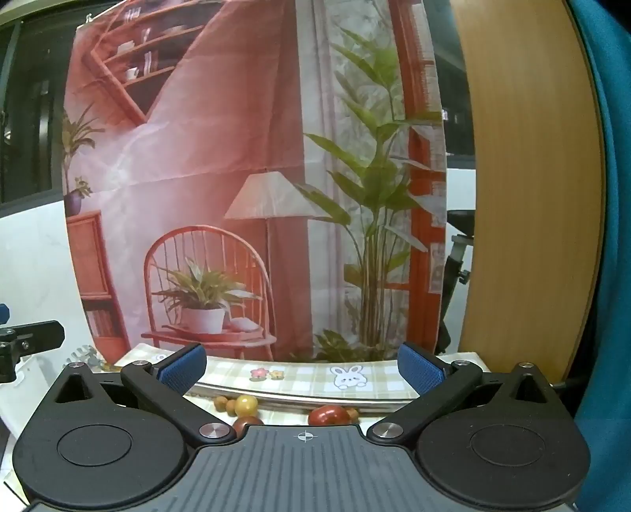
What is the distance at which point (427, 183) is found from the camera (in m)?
0.732

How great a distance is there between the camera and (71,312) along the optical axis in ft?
3.677

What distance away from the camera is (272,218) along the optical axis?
782mm

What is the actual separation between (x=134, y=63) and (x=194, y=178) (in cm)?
48.3

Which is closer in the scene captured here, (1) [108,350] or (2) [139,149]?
(2) [139,149]

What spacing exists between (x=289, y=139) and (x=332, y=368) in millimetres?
584

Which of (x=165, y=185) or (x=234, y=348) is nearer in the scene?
(x=165, y=185)

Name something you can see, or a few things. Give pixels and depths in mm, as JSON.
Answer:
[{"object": "red fruit", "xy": [329, 416], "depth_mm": 439}, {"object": "yellow ball fruit", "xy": [245, 406], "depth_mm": 494}]

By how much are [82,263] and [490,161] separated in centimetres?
126.0

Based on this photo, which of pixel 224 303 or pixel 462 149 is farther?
pixel 462 149

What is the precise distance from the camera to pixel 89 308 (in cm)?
89.0

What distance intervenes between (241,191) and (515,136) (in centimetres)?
69.0

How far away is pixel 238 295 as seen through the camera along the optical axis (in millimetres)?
855

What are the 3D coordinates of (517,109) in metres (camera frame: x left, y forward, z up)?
(-0.447, 0.422, 0.350)

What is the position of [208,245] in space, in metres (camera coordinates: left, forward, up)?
(0.272, 0.811, 0.088)

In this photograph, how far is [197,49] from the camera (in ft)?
2.073

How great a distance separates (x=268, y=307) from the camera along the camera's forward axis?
0.864m

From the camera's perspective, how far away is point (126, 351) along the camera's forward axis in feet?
3.077
